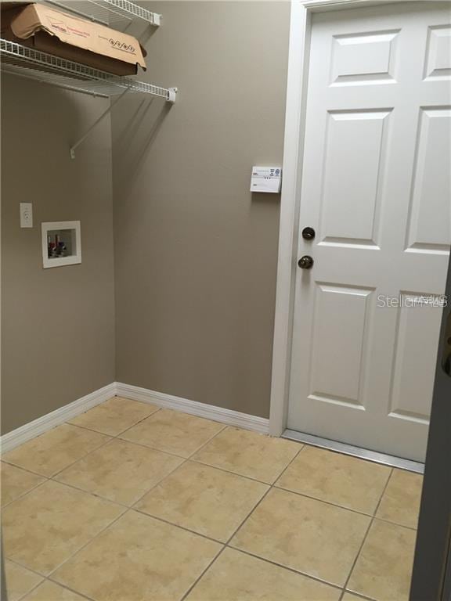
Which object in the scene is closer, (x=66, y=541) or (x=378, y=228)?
(x=66, y=541)

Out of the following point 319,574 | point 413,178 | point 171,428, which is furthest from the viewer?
point 171,428

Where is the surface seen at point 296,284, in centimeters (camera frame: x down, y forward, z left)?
(-8, 260, -36)

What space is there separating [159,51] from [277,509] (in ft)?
7.63

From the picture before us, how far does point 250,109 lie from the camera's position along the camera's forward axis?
2.50m

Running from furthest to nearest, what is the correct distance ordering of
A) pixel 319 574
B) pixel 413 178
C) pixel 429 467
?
pixel 413 178 > pixel 319 574 > pixel 429 467

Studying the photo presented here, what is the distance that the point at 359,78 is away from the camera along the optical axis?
2303 mm

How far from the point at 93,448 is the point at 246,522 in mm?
928

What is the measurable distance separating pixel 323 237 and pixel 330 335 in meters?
0.50

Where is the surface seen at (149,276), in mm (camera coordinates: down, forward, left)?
(-139, 2949, 445)

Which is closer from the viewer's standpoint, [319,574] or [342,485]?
[319,574]

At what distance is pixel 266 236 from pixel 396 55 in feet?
3.25

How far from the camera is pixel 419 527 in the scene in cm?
90

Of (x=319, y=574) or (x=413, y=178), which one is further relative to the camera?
(x=413, y=178)

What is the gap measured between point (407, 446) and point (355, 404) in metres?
0.31

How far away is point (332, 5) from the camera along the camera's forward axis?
7.33 feet

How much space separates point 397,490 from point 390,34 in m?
2.01

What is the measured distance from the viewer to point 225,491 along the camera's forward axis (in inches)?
87.6

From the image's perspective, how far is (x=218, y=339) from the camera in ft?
9.18

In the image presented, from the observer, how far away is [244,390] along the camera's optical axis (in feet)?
9.09

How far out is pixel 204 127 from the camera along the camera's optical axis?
2.63 m

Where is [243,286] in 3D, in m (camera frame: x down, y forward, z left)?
(-0.08, 2.68, -0.10)

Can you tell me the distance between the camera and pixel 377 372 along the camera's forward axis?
249cm
